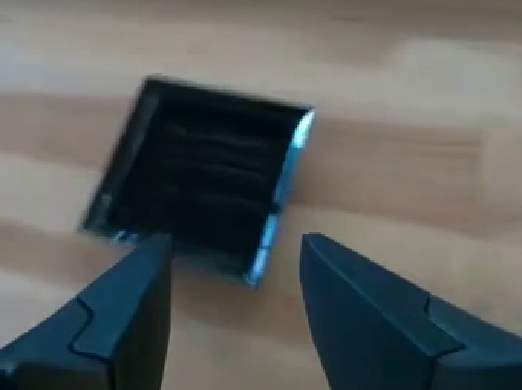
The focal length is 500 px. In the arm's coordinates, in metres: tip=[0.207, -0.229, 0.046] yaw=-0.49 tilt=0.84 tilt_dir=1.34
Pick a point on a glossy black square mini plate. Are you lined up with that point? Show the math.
Glossy black square mini plate: at (198, 175)
Spot straight below the gripper: (281, 302)
Error right in the picture ≈ -0.024 m
Error up in the picture ≈ 0.043 m
Picture right, in the arm's axes = (cos(yaw), sin(yaw)) = (cos(-0.49), sin(-0.49)) = (0.882, -0.471)
Picture up, in the arm's axes = (-sin(yaw), cos(yaw)) = (0.471, 0.882)
Move = error right * picture right + error up * picture up = -0.024 * (0.882, -0.471) + 0.043 * (0.471, 0.882) = (-0.001, 0.049) m
New position = tip + move = (0.207, -0.229) + (-0.001, 0.049) = (0.206, -0.180) m
Length of the move = sqrt((-0.001)^2 + 0.049^2) = 0.049 m
Lined up (within 0.02 m)? 0.049 >= 0.02, so no
